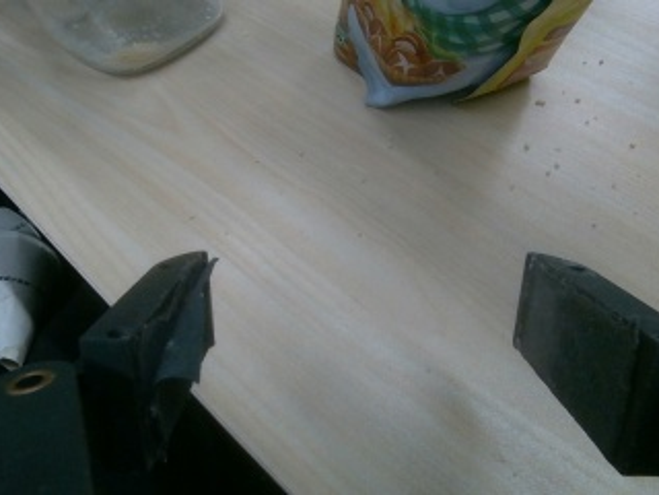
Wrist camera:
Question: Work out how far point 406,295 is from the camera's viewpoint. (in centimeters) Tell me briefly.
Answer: Approximately 14.6 cm.

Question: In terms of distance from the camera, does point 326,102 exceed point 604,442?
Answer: yes

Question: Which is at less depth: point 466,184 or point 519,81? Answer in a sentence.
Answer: I'd say point 466,184.

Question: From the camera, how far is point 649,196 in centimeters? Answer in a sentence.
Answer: The camera is 16.4 cm from point 649,196.

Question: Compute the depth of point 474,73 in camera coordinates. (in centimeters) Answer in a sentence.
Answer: I'd say 15.6 cm.

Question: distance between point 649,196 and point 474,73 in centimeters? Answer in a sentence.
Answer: I'd say 7.9 cm.

